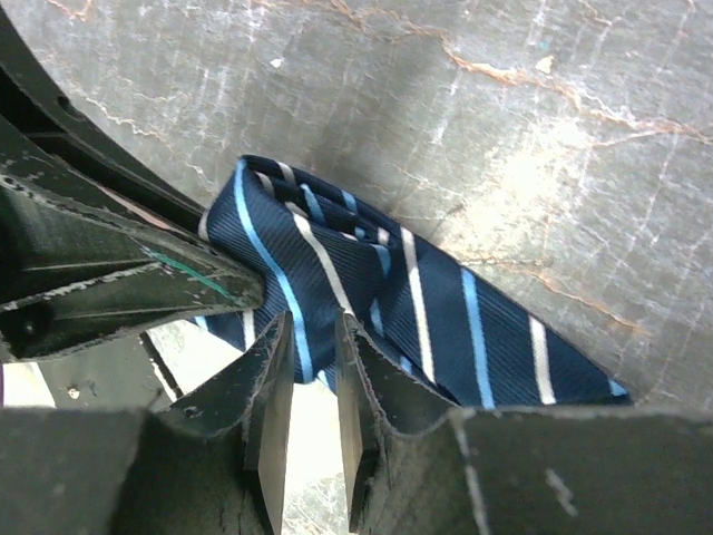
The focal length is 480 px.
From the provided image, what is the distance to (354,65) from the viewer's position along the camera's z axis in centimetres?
17.5

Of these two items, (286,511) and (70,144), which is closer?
(70,144)

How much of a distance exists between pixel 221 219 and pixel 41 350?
0.229 ft

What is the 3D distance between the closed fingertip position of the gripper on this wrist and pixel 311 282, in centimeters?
1.3

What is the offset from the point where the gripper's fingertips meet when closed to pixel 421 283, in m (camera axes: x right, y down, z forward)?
(0.034, -0.012, 0.008)

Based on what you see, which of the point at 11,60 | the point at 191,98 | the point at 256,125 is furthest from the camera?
the point at 191,98

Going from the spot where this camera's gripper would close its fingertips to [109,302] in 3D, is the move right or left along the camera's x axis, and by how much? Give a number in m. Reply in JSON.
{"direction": "left", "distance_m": 0.066}

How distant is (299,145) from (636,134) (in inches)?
4.51

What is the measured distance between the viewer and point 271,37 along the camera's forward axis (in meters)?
0.20

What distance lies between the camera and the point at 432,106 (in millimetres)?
159

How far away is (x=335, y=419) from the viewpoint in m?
0.19

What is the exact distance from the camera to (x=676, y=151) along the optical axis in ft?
0.41

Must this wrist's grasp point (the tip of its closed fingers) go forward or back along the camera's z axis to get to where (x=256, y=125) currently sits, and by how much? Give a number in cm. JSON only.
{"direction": "forward", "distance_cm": 5.5}

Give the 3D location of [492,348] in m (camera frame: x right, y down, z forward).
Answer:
(0.040, 0.024, 0.145)

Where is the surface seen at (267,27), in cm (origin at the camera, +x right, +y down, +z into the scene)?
(-3.7, -10.0, 19.7)

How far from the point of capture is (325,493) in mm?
194

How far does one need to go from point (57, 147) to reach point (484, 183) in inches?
4.99

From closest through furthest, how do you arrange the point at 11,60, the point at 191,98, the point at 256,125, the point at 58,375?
the point at 11,60
the point at 256,125
the point at 191,98
the point at 58,375

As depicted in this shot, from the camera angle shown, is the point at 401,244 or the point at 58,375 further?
the point at 58,375

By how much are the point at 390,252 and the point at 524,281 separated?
42 millimetres

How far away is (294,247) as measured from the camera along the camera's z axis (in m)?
0.15

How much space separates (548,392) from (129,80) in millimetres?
255

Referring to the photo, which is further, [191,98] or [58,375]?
[58,375]

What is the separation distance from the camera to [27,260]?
0.13 meters

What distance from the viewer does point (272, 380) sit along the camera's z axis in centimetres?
9.5

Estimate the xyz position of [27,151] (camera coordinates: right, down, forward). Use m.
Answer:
(-0.083, -0.029, 0.115)

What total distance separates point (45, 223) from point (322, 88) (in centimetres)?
10.8
